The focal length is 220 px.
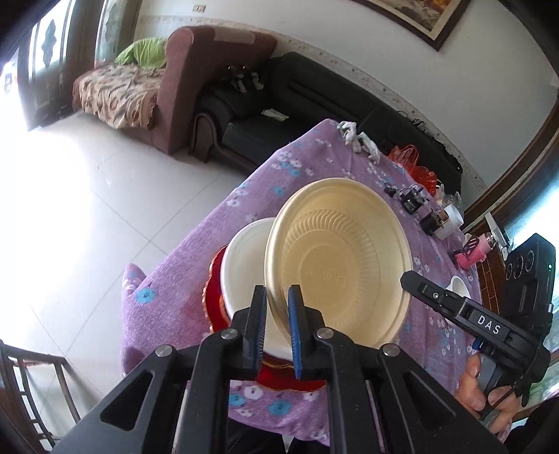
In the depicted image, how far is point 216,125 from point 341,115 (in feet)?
2.938

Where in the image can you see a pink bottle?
(477, 250)

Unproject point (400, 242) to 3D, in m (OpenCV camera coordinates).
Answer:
(0.117, 0.007, 0.182)

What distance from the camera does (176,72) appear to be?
0.825 meters

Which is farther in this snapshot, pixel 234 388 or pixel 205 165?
pixel 205 165

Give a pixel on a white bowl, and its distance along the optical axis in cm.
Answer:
(245, 265), 19.2 cm

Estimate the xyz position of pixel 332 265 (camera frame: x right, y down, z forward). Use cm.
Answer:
(4.8, 2.6, 18.6)

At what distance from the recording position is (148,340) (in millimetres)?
180

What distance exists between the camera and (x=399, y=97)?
128.3cm

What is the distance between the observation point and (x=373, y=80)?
1.277 metres

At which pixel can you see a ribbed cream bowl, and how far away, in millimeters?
(335, 265), 187 millimeters

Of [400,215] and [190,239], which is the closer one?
[190,239]

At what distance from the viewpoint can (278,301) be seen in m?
0.121

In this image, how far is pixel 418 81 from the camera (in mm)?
1111

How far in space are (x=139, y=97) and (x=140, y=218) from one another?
0.852 meters

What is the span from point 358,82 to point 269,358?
75.04 inches

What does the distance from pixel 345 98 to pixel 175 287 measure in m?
1.651

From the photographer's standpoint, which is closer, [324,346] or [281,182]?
[324,346]

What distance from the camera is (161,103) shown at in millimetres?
1002

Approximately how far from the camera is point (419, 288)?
0.157m
